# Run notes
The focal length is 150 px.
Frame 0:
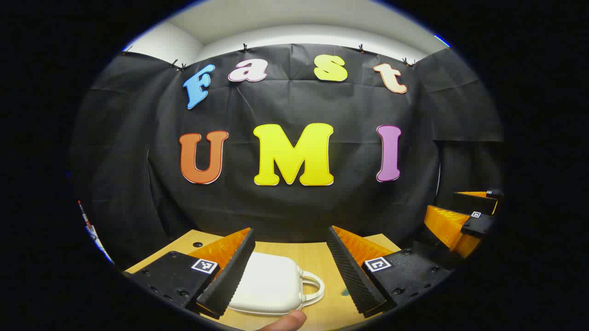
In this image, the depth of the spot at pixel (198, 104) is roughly 579 mm.
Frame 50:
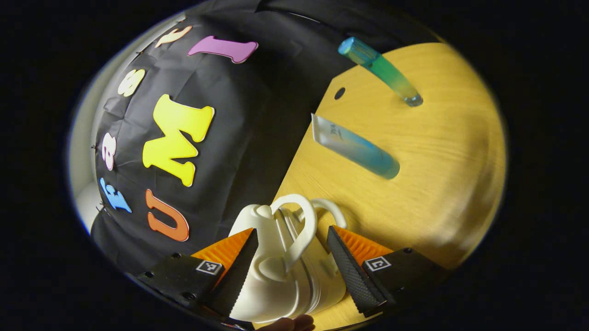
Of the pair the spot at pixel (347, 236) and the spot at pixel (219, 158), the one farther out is the spot at pixel (219, 158).
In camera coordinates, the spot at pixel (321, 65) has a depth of 450 mm.
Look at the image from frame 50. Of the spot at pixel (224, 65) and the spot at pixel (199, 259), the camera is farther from the spot at pixel (224, 65).
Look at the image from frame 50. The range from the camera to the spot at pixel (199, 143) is 429 mm.
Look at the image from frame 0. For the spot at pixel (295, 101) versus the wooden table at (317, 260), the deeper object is the spot at pixel (295, 101).
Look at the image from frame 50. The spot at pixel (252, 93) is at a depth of 431 mm.
